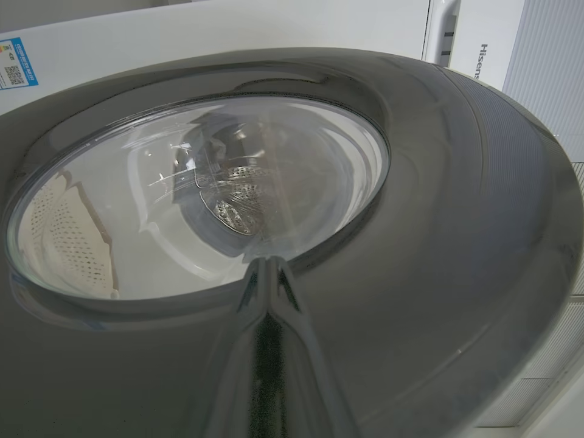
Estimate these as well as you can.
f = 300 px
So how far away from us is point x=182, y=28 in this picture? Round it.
about 0.37 metres
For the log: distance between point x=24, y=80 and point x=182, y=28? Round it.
about 0.28 metres
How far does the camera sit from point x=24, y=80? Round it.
about 0.42 metres
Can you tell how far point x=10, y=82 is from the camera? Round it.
about 0.42 metres
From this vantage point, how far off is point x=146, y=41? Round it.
about 0.38 metres
